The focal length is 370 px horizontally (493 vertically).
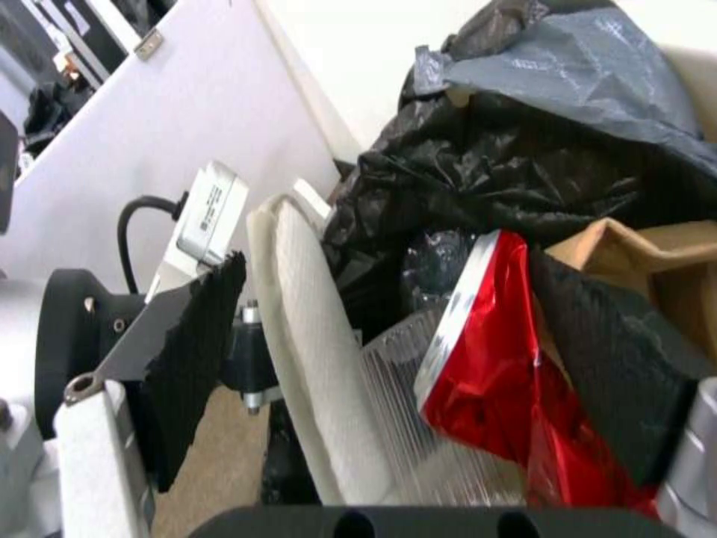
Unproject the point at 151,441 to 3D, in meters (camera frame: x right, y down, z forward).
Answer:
(-0.044, 0.027, 0.078)

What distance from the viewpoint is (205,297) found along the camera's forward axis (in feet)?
0.337

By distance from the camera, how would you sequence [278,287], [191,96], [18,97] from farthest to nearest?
[18,97], [191,96], [278,287]

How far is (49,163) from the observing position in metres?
0.521

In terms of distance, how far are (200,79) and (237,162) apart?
122mm

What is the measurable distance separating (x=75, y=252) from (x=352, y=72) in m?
0.479

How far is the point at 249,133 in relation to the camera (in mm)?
698

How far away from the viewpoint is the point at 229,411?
705mm

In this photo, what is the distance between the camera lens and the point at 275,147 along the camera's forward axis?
73.8 centimetres

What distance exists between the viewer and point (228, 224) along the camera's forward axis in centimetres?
21.0

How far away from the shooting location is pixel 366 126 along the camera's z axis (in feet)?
2.234

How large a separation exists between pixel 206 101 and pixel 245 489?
1.643 ft

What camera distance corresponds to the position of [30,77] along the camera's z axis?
2.167 m

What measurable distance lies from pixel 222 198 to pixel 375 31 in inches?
14.84

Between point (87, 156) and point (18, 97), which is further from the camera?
point (18, 97)

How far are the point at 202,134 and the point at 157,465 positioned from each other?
64.5cm

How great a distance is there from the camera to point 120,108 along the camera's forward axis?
1.846ft

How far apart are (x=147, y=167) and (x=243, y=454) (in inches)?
15.70

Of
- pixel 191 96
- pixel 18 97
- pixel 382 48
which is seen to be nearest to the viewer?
pixel 382 48

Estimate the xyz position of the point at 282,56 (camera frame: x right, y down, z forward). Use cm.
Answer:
(-14.8, -31.5, 71.6)

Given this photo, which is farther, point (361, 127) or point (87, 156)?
point (361, 127)

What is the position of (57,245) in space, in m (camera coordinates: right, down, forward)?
(-0.447, -0.028, 0.541)

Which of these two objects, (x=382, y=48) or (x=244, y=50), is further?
(x=244, y=50)
